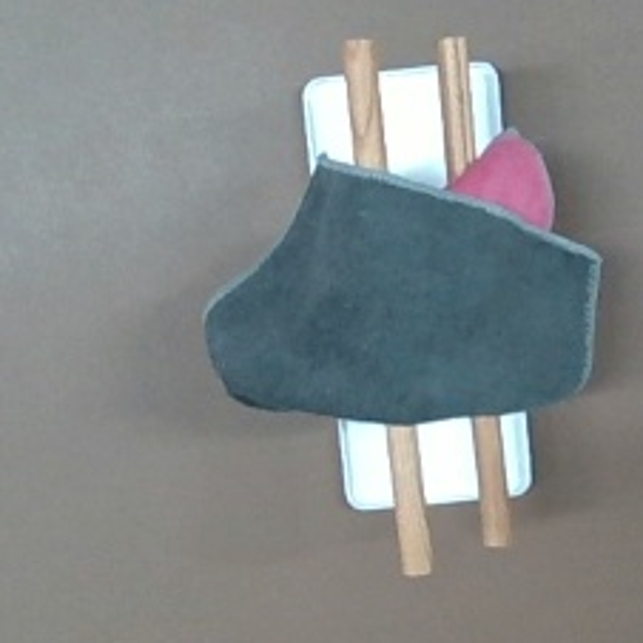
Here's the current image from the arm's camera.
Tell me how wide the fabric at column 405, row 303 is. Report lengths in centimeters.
Probably around 10.7 cm.
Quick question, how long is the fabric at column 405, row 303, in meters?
Approximately 0.166 m.
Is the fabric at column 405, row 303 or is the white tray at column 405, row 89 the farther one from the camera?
Probably the white tray.
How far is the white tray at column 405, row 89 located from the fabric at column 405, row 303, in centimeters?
Estimated: 16.2 cm.
